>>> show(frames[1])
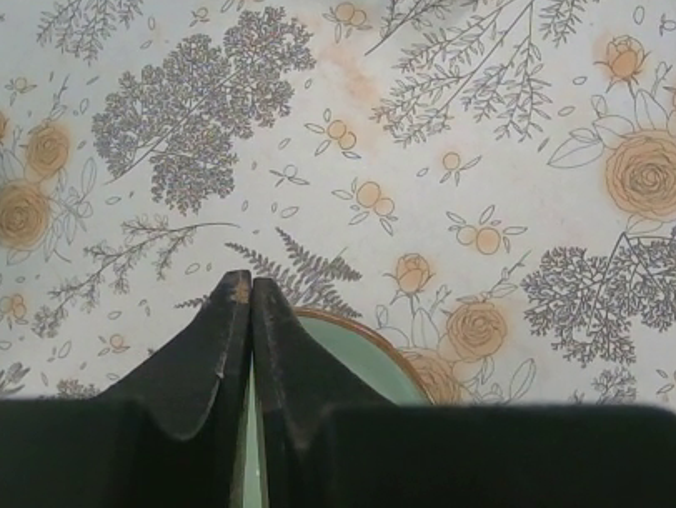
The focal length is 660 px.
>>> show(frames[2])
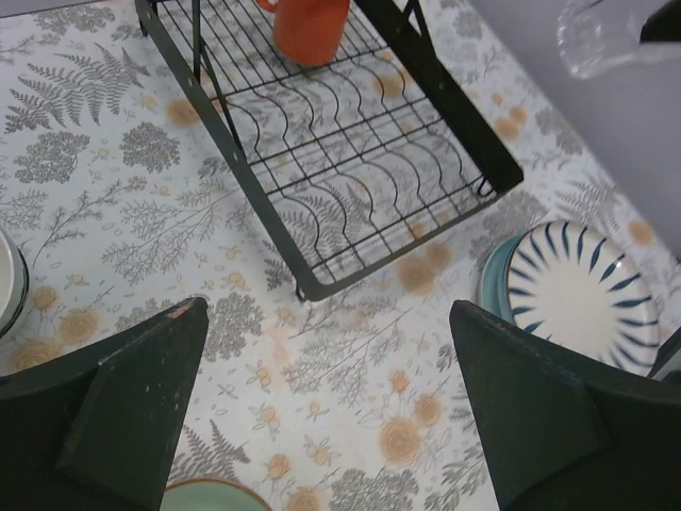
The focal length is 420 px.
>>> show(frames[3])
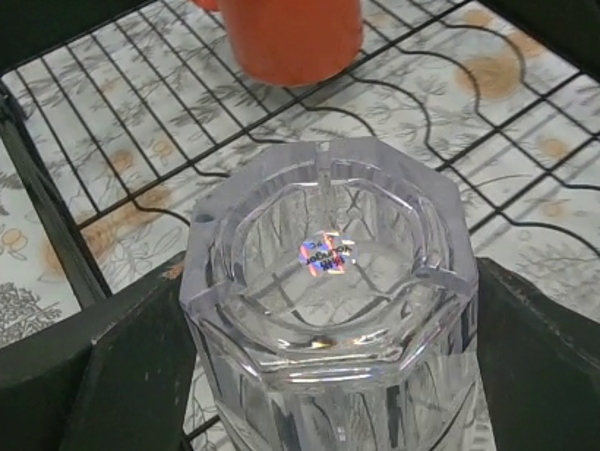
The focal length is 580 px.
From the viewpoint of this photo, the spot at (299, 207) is 0.138 metres away.
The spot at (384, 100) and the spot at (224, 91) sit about 0.104 metres from each other.
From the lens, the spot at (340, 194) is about 0.138 metres away.
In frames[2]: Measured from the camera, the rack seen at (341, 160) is 0.494 metres away.
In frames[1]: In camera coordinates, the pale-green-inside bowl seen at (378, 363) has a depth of 0.253 metres.
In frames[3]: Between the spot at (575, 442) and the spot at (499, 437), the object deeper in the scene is the spot at (499, 437).
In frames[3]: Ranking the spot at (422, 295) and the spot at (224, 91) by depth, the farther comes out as the spot at (224, 91).
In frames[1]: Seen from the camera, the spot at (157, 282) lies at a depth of 0.343 metres.
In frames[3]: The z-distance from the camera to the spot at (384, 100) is 0.351 metres.
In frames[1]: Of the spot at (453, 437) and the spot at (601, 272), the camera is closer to the spot at (453, 437).
